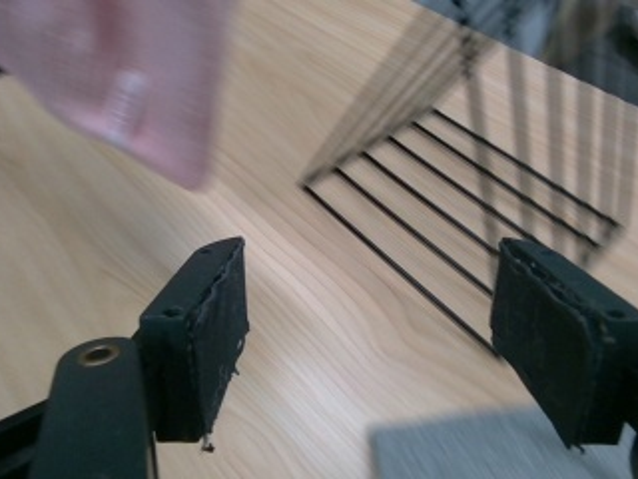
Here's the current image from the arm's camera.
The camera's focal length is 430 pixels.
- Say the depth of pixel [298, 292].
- 28.8 cm.
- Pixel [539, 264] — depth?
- 8.3 cm.
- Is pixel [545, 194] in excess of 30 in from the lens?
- Nope.
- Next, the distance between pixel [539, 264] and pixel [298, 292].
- 21.5 cm.
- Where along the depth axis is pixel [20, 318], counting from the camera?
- 27.6 cm.
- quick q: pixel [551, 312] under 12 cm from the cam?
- Yep.
